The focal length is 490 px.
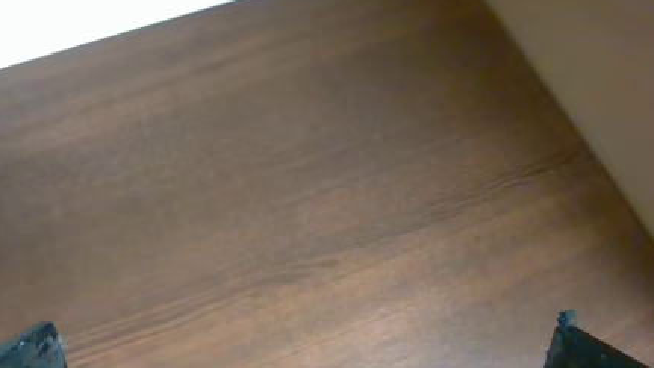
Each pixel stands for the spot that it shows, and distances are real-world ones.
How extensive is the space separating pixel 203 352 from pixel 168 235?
14.0 cm

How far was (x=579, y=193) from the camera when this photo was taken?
0.642 metres

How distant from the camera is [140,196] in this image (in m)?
0.592

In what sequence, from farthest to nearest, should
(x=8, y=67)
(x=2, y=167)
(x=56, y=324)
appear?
(x=8, y=67) > (x=2, y=167) > (x=56, y=324)

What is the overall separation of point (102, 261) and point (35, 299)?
8.0 cm

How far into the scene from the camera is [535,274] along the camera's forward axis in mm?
594

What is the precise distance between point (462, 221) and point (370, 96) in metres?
0.208

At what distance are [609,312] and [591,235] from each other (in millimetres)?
93

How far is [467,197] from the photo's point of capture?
0.627m

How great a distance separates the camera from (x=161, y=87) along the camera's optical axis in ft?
2.150

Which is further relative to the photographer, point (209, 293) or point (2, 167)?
point (2, 167)

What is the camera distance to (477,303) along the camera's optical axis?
1.884 feet

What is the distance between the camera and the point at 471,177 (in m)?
0.638

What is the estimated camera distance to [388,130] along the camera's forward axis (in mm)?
656

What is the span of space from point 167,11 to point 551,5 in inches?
20.70

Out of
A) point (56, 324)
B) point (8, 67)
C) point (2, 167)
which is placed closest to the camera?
point (56, 324)

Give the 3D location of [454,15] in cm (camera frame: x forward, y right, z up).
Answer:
(74.5, 19.4, 25.5)

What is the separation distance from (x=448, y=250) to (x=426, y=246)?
28 mm

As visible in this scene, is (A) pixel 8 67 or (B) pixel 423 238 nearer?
(B) pixel 423 238

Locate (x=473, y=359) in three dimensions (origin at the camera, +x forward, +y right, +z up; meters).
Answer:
(0.550, 0.159, -0.192)

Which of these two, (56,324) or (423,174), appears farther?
(423,174)

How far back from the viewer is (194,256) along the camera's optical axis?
0.568 meters

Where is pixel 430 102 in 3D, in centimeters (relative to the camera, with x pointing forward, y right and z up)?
(67.9, 14.2, 11.3)
